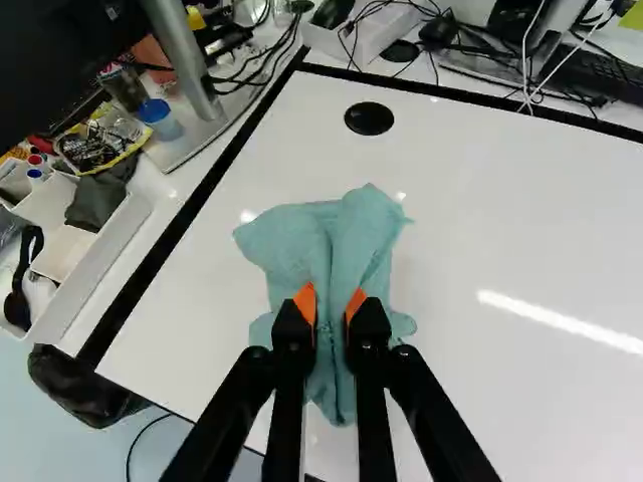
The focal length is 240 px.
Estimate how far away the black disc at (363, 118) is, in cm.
43.0
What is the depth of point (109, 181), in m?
0.339
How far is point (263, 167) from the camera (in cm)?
38.4
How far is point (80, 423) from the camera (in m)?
0.914
